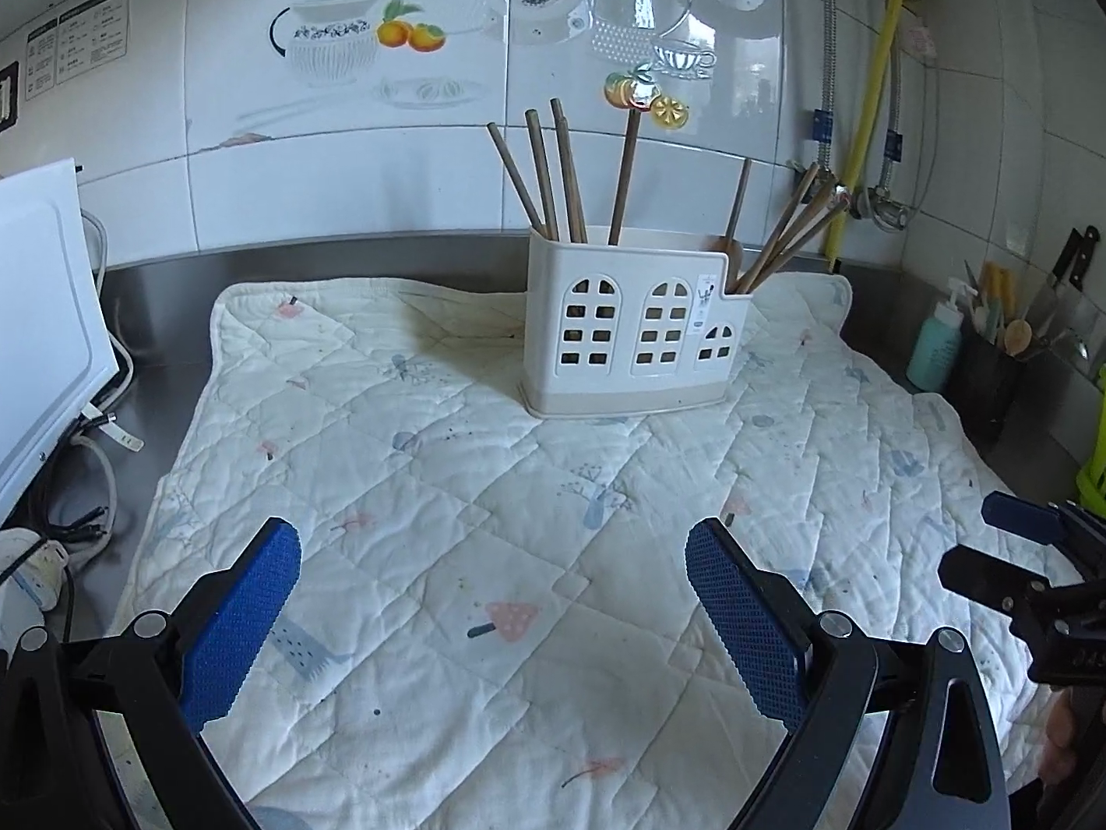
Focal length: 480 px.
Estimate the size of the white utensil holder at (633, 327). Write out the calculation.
Actual size ~ 15.5 cm
Edge pixels: (634, 413), (640, 229)
Size in the image = sqrt((640 - 634)**2 + (413 - 229)**2) = 184 px
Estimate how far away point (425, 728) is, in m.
0.171
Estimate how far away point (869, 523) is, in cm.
26.7
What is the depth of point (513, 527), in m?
0.282
